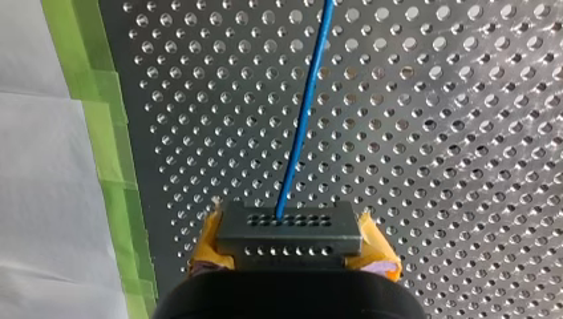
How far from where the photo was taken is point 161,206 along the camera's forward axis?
1.292 feet

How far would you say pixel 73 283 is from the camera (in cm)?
48.6

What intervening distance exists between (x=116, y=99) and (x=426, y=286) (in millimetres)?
330

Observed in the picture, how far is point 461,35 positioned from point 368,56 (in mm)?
63

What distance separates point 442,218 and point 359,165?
0.09 metres

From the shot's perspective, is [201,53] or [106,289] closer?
[201,53]

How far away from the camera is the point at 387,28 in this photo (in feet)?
0.92

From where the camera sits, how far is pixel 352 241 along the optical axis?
0.366ft

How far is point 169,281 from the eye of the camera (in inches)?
17.43

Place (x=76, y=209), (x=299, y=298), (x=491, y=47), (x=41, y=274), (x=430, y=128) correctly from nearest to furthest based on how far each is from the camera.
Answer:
(x=299, y=298)
(x=491, y=47)
(x=430, y=128)
(x=76, y=209)
(x=41, y=274)

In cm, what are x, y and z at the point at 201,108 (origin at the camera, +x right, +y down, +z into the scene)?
(-6.9, -5.2, 33.5)

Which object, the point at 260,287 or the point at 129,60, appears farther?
the point at 129,60

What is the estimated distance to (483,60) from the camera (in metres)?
0.28

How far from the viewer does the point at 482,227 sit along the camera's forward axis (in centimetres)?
34.1

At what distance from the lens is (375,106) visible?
1.006ft

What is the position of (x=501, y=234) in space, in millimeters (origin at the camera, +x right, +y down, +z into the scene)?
(184, 54, 339)

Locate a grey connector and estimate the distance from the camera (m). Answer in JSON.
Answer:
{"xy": [288, 230], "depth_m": 0.114}

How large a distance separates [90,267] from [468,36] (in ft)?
1.46
